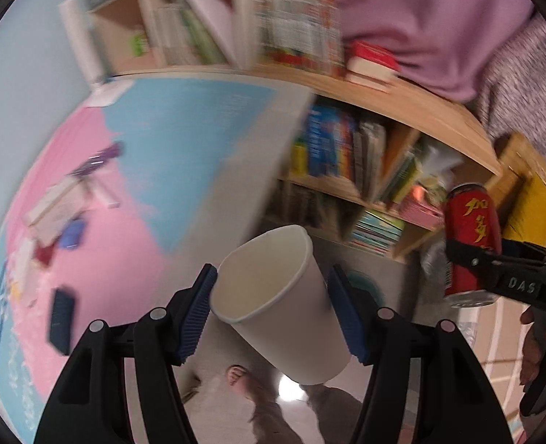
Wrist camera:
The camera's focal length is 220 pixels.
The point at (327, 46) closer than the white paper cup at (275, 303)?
no
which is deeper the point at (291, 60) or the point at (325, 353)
the point at (291, 60)
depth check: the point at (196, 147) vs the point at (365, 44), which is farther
the point at (365, 44)
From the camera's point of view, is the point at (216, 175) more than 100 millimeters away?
yes
